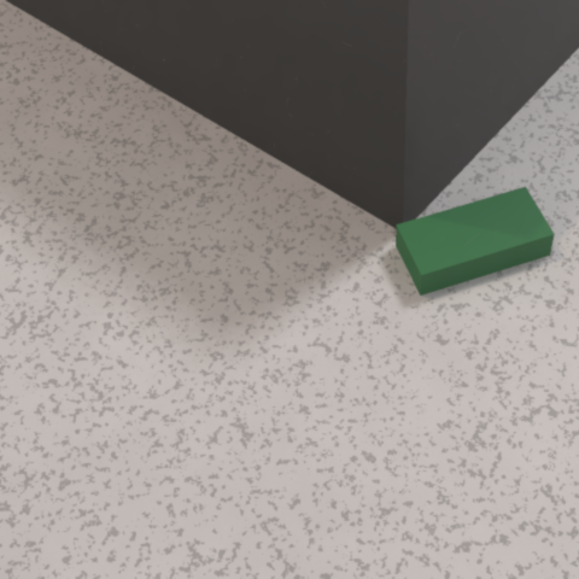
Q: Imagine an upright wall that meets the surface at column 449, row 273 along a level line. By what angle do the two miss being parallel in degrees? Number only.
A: 1
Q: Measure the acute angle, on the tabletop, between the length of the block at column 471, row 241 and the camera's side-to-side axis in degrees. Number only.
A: 18
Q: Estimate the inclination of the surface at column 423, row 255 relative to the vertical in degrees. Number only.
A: 90
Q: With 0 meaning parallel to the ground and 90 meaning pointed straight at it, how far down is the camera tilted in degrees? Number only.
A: 54
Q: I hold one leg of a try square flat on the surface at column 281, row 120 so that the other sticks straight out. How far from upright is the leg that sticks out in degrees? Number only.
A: 90
